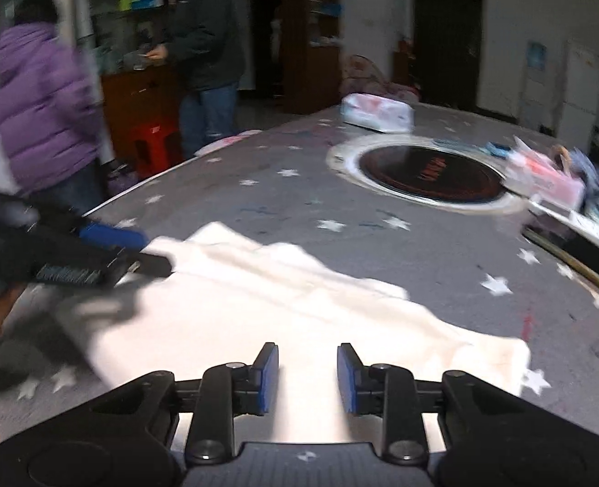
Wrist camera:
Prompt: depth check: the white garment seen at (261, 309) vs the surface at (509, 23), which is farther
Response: surface at (509, 23)

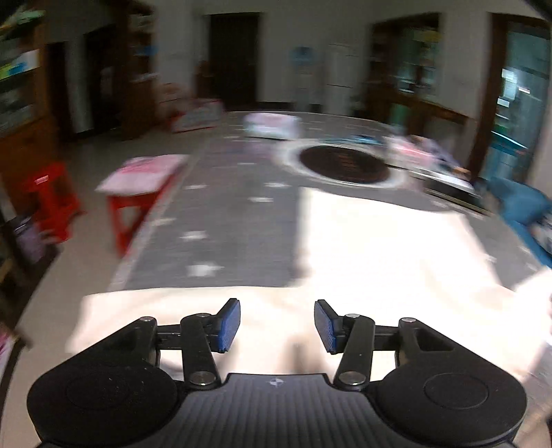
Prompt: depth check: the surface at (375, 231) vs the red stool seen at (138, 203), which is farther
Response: red stool seen at (138, 203)

